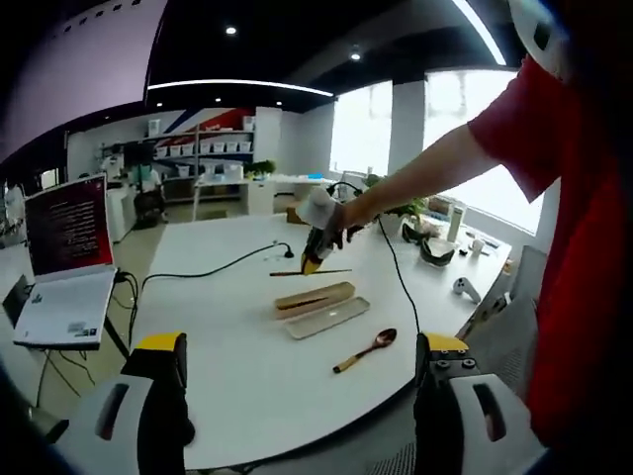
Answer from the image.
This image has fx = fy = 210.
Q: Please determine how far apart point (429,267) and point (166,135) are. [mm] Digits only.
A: 6534
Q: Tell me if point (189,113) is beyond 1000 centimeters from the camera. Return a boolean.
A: false
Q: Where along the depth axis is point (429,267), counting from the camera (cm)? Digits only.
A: 79.0
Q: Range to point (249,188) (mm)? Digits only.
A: 3078
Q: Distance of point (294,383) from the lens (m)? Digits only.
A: 0.319
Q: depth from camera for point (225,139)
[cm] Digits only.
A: 506.8
